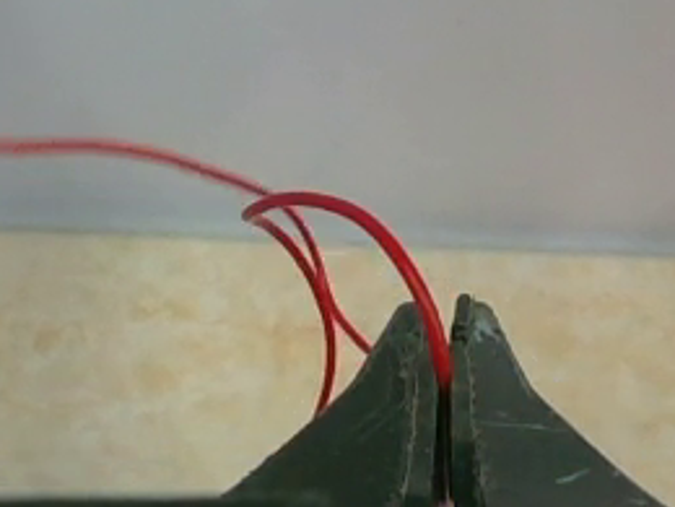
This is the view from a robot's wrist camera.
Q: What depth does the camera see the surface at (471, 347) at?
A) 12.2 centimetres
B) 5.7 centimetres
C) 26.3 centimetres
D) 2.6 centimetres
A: A)
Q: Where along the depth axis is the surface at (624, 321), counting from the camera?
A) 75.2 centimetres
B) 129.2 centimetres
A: A)
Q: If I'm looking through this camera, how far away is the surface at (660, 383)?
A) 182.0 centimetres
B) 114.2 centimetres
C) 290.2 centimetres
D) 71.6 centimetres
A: D)
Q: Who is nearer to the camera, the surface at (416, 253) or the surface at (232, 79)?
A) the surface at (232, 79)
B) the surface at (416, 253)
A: A)
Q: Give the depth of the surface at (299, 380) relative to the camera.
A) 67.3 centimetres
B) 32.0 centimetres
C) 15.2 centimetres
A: A)
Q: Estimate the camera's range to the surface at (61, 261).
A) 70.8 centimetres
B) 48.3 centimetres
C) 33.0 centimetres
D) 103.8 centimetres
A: A)
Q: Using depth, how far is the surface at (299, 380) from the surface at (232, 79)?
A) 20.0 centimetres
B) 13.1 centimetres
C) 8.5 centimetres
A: A)
